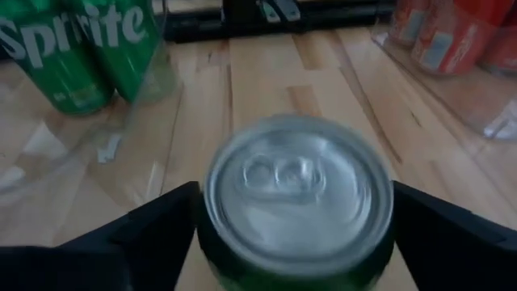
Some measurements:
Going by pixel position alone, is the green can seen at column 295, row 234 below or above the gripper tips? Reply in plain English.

The green can seen at column 295, row 234 appears below the gripper tips in the photo.

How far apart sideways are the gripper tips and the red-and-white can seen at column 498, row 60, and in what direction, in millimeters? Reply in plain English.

The left-right offset of the red-and-white can seen at column 498, row 60 with respect to the end effector is 250 mm right.

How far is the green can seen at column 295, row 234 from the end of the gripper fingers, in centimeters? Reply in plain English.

Distance from the claw tips to the green can seen at column 295, row 234 is estimated at 3 cm.

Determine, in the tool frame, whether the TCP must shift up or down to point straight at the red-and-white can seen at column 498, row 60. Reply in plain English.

In the gripper's frame, pointing straight at the red-and-white can seen at column 498, row 60 requires the gripper to move up.

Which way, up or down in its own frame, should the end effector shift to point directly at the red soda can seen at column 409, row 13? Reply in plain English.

In the end effector's frame, pointing straight at the red soda can seen at column 409, row 13 requires the gripper to move up.

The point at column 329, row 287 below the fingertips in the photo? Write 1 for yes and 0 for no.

1.

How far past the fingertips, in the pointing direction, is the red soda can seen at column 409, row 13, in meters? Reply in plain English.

The approach-axis offset between the TCP and the red soda can seen at column 409, row 13 is 0.26 m.

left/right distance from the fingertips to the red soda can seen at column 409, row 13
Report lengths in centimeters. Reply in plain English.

The side-to-side move that centers the gripper on the red soda can seen at column 409, row 13 is 17 cm right.

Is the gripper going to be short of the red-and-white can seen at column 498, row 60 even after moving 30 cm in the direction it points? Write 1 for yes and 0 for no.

0

